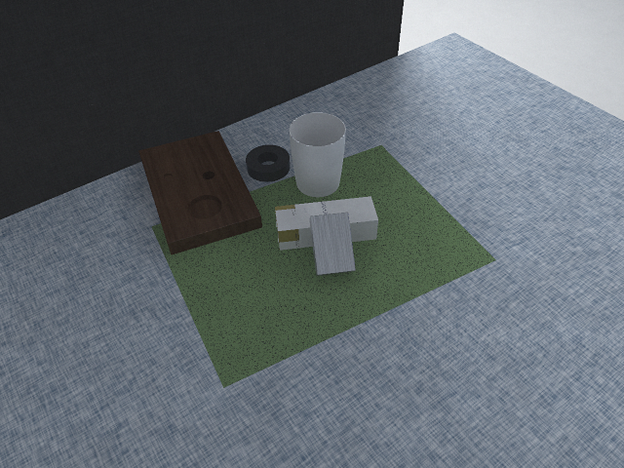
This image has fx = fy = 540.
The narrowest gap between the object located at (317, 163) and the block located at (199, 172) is 75 mm.
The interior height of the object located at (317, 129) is 98 mm.
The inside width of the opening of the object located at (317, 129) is 78 mm.
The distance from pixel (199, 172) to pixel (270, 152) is 118 mm.
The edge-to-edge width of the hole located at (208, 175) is 19 mm.
